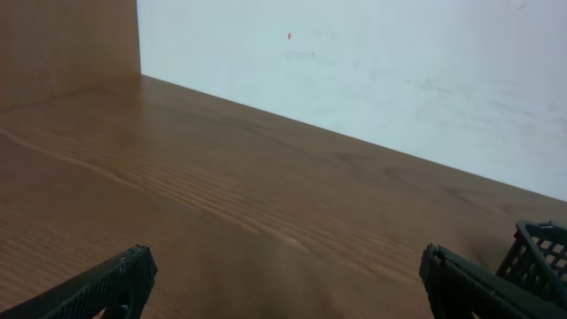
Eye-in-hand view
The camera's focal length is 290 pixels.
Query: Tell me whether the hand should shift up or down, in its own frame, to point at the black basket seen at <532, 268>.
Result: It's down in the gripper's frame.
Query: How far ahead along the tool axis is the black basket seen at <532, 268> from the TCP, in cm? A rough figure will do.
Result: Around 13 centimetres forward.
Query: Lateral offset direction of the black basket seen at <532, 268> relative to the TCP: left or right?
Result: Right, that's it.
